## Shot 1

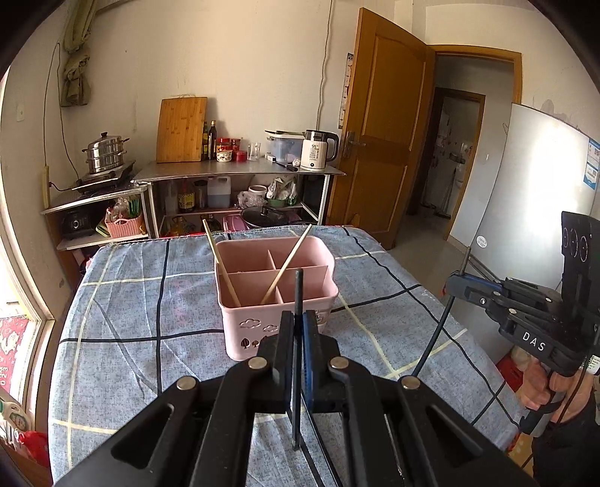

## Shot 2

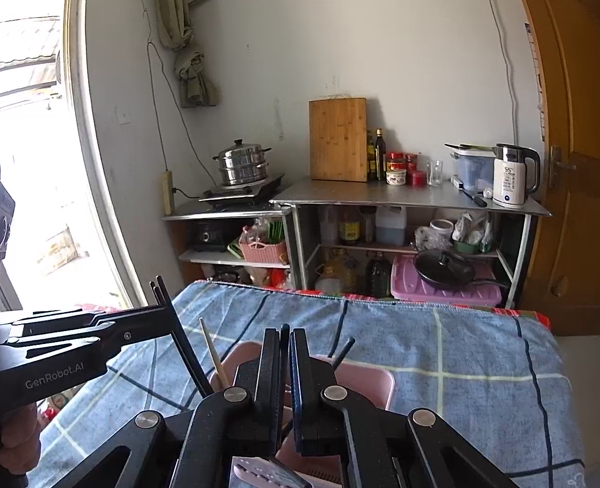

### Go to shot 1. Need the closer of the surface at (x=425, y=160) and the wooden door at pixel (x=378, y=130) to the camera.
The wooden door at pixel (x=378, y=130)

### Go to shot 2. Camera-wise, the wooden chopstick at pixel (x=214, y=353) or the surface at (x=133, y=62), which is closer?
The wooden chopstick at pixel (x=214, y=353)

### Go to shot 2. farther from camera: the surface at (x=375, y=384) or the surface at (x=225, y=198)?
The surface at (x=225, y=198)

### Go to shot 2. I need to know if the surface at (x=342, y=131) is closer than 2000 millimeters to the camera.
Yes

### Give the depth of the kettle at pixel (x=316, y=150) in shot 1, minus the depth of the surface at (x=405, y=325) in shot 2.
748 millimeters

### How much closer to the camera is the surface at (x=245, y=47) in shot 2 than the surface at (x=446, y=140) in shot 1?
1366 millimeters

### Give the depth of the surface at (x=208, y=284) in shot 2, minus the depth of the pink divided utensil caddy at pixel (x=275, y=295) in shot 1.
330 millimeters

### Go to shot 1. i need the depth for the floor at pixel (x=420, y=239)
Approx. 2432 millimeters

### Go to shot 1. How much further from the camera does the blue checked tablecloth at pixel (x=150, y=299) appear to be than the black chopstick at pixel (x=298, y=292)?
Approx. 219 millimeters

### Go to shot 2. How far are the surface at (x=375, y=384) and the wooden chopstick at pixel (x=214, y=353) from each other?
Approx. 139 millimeters

